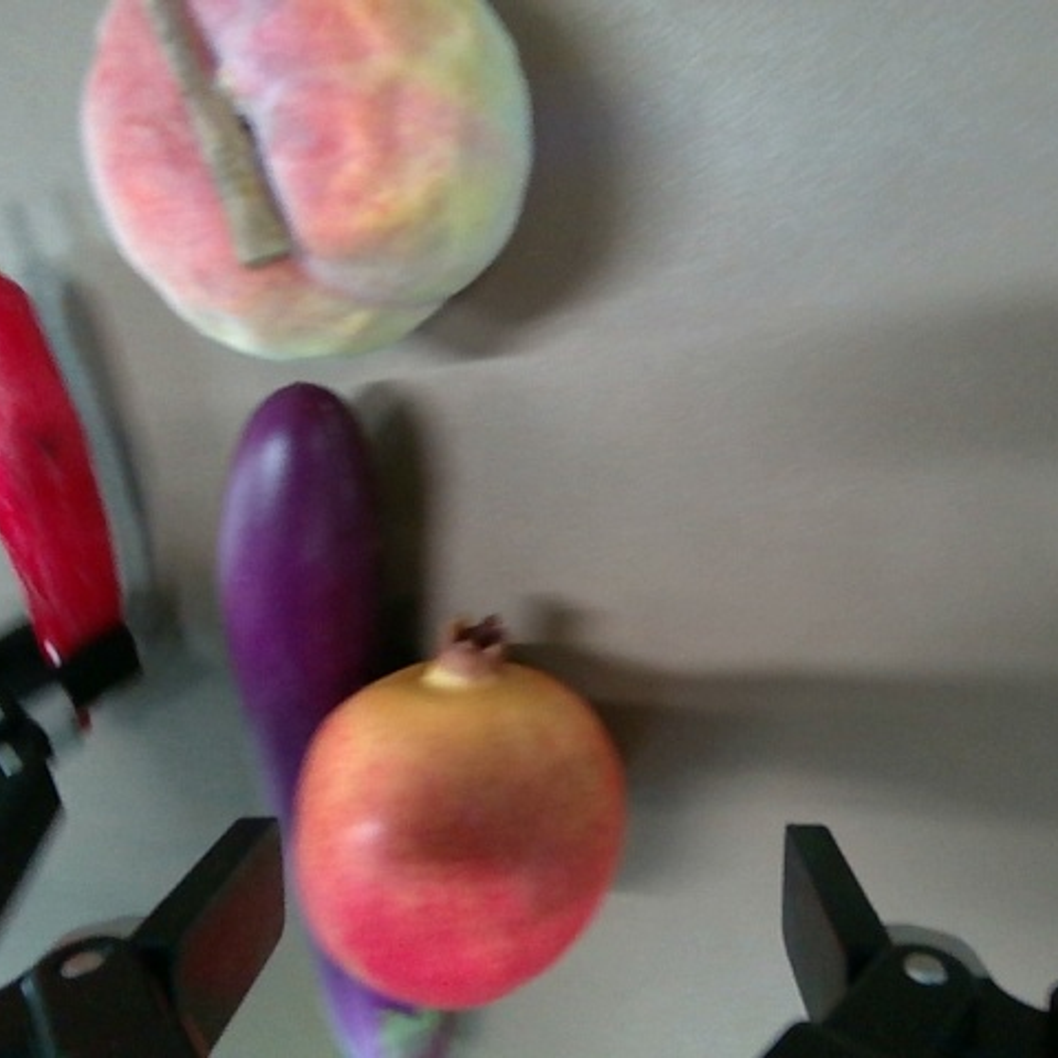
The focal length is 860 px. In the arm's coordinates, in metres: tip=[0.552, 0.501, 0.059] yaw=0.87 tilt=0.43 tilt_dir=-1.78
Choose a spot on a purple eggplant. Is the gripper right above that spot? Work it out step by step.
Purple eggplant: at (298, 578)
Spot straight below the gripper: (579, 786)
Error right in the picture ≈ -0.071 m
Error up in the picture ≈ 0.037 m
Picture right, in the arm's axes = (cos(yaw), sin(yaw)) = (cos(0.87), sin(0.87)) = (0.645, 0.764)
Picture up, in the arm's axes = (-sin(yaw), cos(yaw)) = (-0.764, 0.645)
Move = error right × picture right + error up × picture up = -0.071 × (0.645, 0.764) + 0.037 × (-0.764, 0.645) = (-0.074, -0.030) m
New position = tip + move = (0.552, 0.501) + (-0.074, -0.030) = (0.478, 0.471) m
Length of the move = √((-0.074)² + (-0.030)²) = 0.080 m
Lined up (within 0.02 m)? 0.080 ≥ 0.02, so no
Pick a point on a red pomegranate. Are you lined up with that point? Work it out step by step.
Red pomegranate: at (459, 829)
Spot straight below the gripper: (579, 786)
Error right in the picture ≈ -0.017 m
Error up in the picture ≈ -0.001 m
Picture right, in the arm's axes = (cos(yaw), sin(yaw)) = (cos(0.87), sin(0.87)) = (0.645, 0.764)
Picture up, in the arm's axes = (-sin(yaw), cos(yaw)) = (-0.764, 0.645)
Move = error right × picture right + error up × picture up = -0.017 × (0.645, 0.764) + (-0.001) × (-0.764, 0.645) = (-0.010, -0.014) m
New position = tip + move = (0.552, 0.501) + (-0.010, -0.014) = (0.542, 0.487) m
Length of the move = √((-0.010)² + (-0.014)²) = 0.017 m
Lined up (within 0.02 m)? 0.017 < 0.02, so yes
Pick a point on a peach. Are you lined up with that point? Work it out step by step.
Peach: at (303, 168)
Spot straight below the gripper: (579, 786)
Error right in the picture ≈ -0.034 m
Error up in the picture ≈ 0.121 m
Picture right, in the arm's axes = (cos(yaw), sin(yaw)) = (cos(0.87), sin(0.87)) = (0.645, 0.764)
Picture up, in the arm's axes = (-sin(yaw), cos(yaw)) = (-0.764, 0.645)
Move = error right × picture right + error up × picture up = -0.034 × (0.645, 0.764) + 0.121 × (-0.764, 0.645) = (-0.114, 0.052) m
New position = tip + move = (0.552, 0.501) + (-0.114, 0.052) = (0.438, 0.553) m
Length of the move = √((-0.114)² + 0.052²) = 0.125 m
Lined up (within 0.02 m)? 0.125 ≥ 0.02, so no
